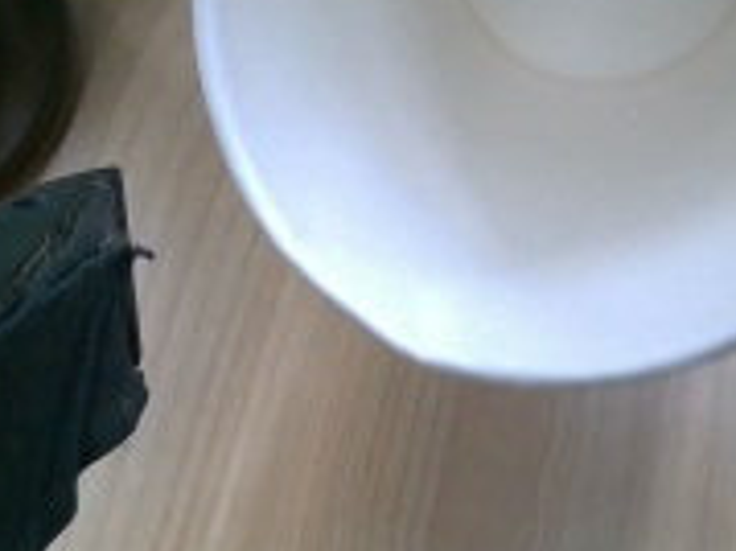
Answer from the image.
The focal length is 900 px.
How far away does the spot at (x=384, y=359) sit from the point where this was shot? Give it in mm. Leave out the unit.

201

Is the spot at (x=174, y=479) less than 100 millimetres away from where the picture was taken? True or false?

False.

How far apart are the spot at (x=108, y=39) and the spot at (x=162, y=199) in real space, point to point? Give it in mm. Leave out the unit.

43

